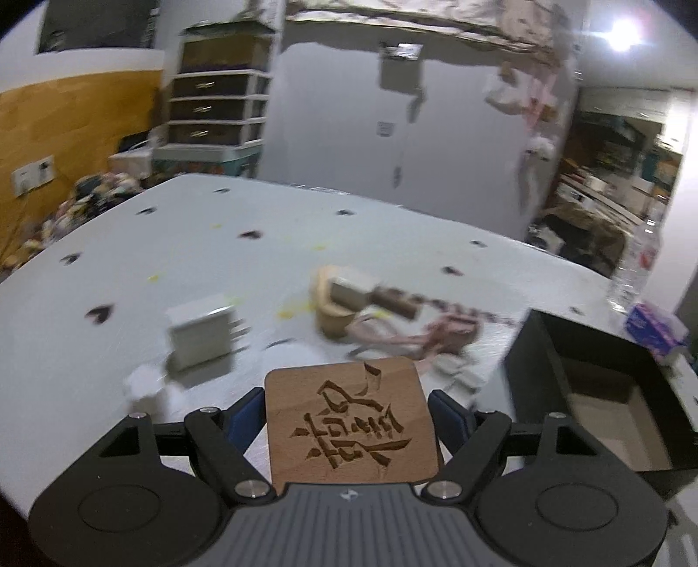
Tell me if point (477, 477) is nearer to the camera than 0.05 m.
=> nope
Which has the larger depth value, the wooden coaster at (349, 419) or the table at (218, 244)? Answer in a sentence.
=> I think the table.
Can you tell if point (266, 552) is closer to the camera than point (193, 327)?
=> yep
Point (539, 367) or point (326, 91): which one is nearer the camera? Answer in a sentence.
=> The nearer one is point (539, 367).
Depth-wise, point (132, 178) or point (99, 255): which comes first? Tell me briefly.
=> Closer: point (99, 255)
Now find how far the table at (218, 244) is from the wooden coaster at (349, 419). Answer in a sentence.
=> I get 0.361 m.
